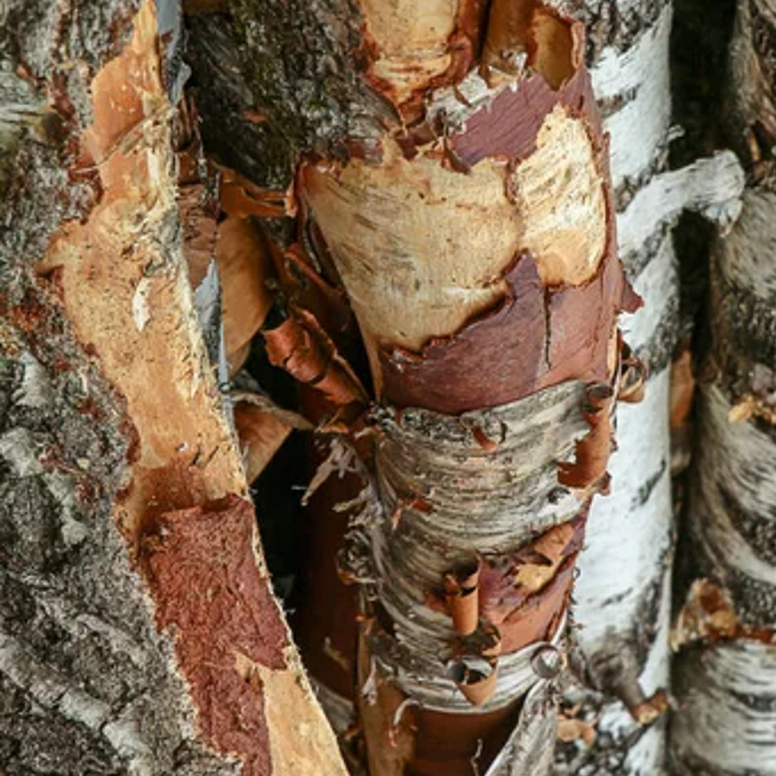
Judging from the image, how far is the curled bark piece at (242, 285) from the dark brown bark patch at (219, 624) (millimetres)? 144
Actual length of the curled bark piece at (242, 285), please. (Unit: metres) 0.050
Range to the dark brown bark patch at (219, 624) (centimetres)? 83.4
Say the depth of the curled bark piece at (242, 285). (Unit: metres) 0.927
